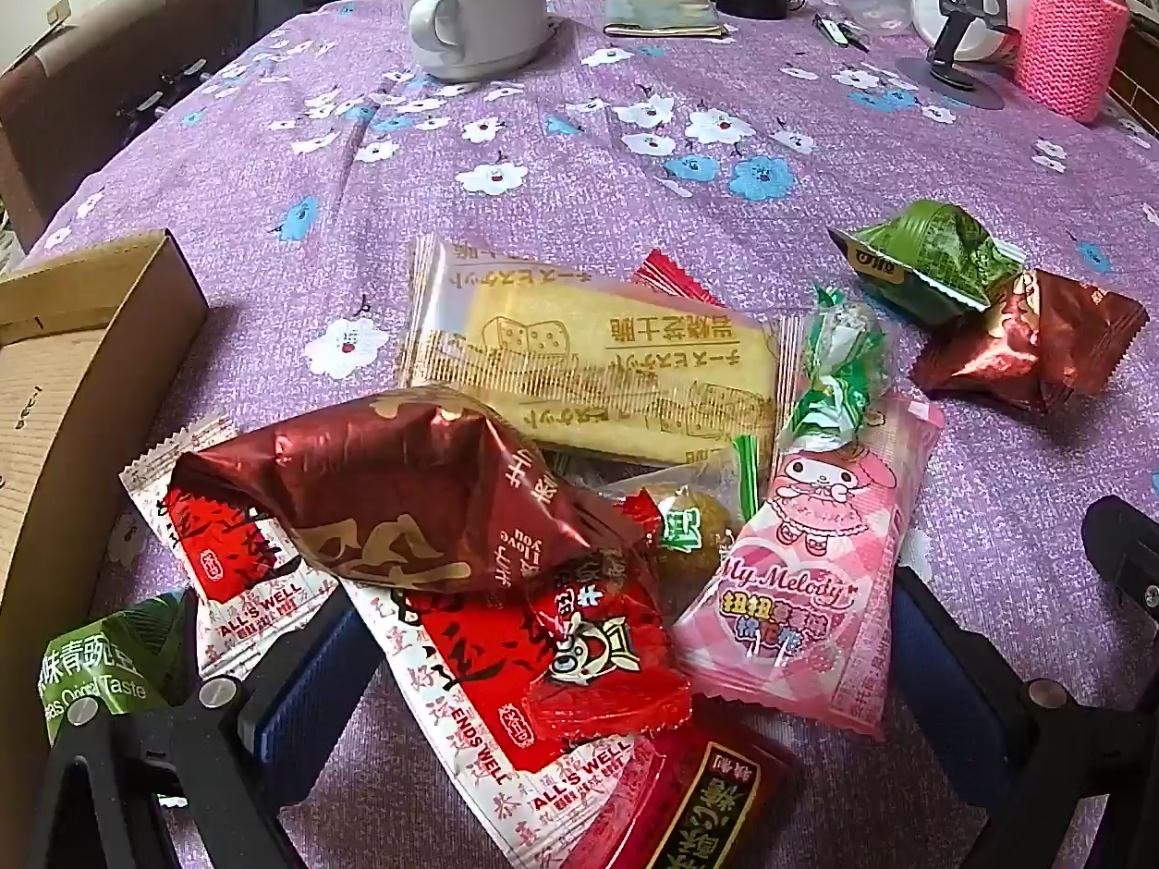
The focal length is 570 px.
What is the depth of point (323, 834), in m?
0.077
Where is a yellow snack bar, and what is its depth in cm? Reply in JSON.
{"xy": [587, 362], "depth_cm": 11.7}
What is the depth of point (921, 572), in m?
0.113
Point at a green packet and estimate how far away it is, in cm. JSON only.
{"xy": [931, 262], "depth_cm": 13.6}
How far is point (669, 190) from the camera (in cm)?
18.7
